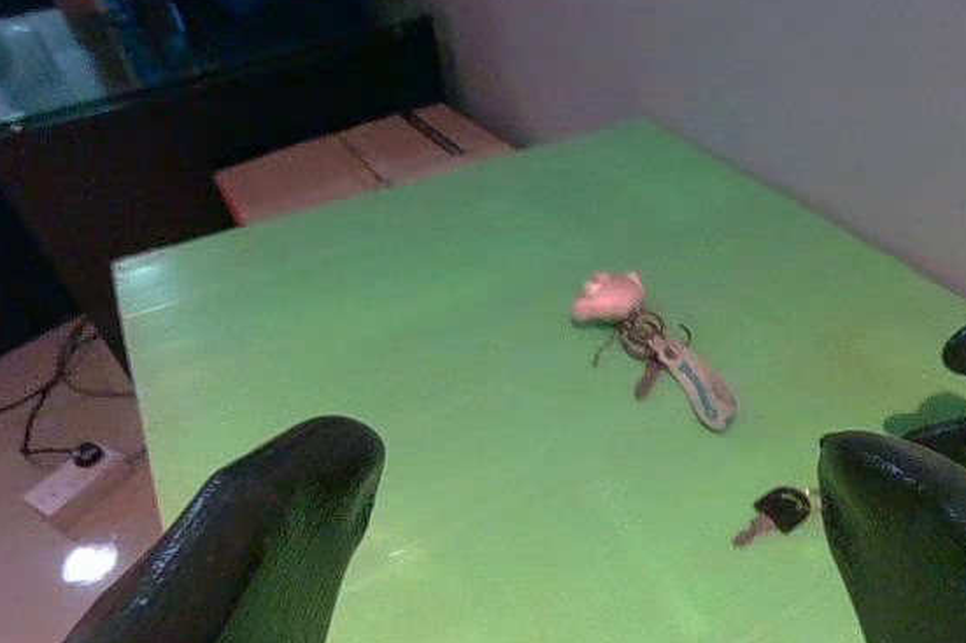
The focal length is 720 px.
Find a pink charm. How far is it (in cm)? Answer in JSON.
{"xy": [607, 295], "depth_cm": 41.4}
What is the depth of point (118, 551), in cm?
97.5
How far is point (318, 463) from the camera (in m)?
0.08
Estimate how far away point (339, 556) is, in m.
0.09
